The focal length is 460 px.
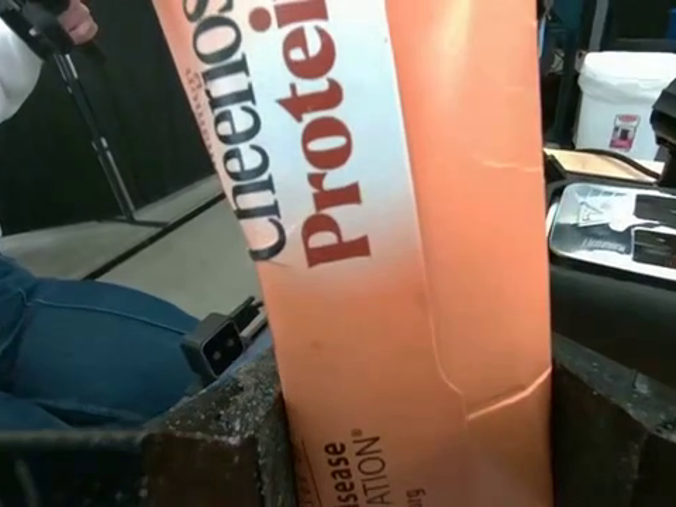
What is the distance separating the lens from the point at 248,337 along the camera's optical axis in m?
0.462

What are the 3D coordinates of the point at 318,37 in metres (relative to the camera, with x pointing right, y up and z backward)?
(-0.003, 0.030, -0.063)

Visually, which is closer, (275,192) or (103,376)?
(275,192)

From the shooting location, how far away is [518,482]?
0.078m

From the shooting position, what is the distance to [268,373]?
0.076 meters

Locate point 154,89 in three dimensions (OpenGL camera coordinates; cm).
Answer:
(-85.6, 76.8, -219.6)

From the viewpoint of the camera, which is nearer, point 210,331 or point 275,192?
point 275,192

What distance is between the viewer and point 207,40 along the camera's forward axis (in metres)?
0.064

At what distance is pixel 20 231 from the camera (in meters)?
2.148

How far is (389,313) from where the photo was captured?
0.233ft

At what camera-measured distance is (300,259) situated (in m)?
0.070

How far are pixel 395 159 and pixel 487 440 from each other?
0.163ft

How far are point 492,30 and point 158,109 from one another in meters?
2.433

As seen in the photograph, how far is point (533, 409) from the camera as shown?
7.6 centimetres

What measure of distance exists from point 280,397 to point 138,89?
2390 mm

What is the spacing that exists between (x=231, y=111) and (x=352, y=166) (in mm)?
19

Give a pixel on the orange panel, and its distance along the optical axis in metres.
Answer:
[382,282], 0.070 metres

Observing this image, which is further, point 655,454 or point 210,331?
point 210,331
